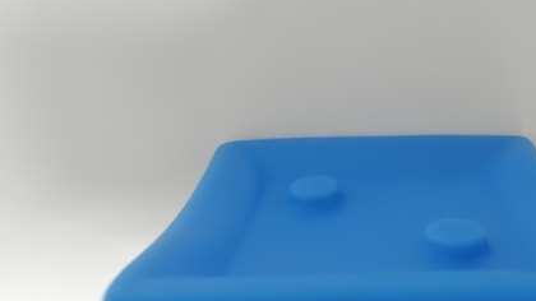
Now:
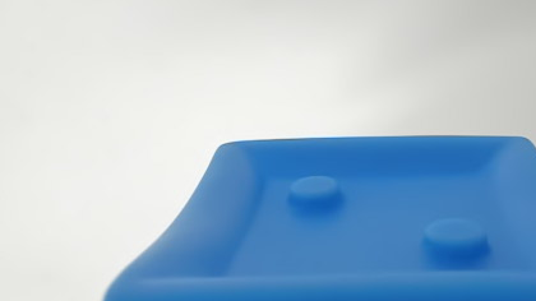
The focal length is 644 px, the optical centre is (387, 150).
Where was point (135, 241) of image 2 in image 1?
out of view
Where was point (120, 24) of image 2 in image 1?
out of view
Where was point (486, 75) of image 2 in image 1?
out of view
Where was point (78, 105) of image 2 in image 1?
out of view
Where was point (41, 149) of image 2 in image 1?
out of view
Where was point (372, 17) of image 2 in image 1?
out of view
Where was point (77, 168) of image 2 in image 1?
out of view
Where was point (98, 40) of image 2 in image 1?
out of view
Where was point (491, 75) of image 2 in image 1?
out of view
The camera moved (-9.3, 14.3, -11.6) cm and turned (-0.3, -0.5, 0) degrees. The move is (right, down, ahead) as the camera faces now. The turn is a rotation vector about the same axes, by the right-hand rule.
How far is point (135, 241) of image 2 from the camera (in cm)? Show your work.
Same point in image 1: out of view, so can't triangulate
Depth: about 28.9 cm
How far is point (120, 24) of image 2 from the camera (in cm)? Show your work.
Same point in image 1: out of view, so can't triangulate
Depth: about 26.0 cm
